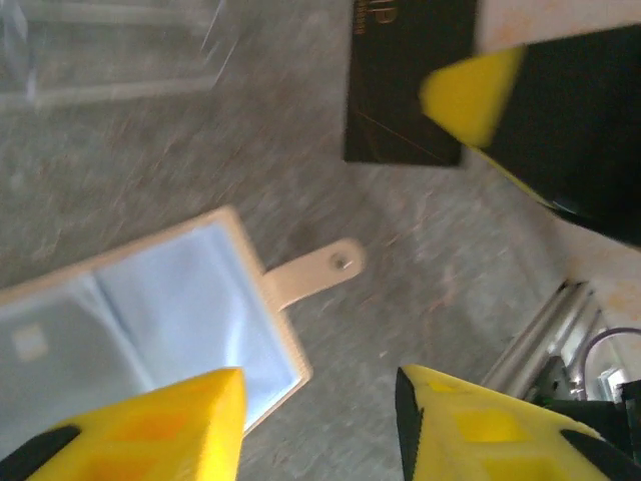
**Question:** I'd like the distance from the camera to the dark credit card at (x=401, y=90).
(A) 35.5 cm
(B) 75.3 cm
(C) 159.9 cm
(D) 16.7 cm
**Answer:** D

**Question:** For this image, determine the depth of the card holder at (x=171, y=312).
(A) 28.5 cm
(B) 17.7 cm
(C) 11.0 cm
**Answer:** B

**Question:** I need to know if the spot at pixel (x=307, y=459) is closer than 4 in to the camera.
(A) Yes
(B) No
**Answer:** B

